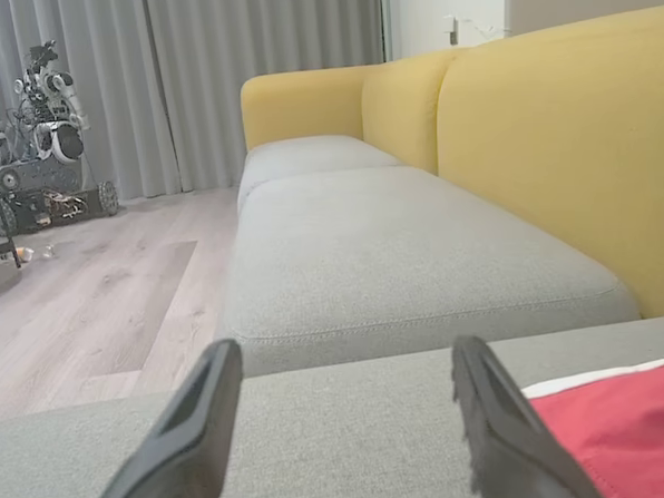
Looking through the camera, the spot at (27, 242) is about 275 cm away.
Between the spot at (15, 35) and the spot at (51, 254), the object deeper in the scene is the spot at (15, 35).
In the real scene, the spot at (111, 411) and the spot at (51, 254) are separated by 224 cm, point to point.
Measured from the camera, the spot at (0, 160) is 321 cm away.
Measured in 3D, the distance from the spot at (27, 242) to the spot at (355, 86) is 181 cm.
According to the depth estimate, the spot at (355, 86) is 280 cm from the camera.
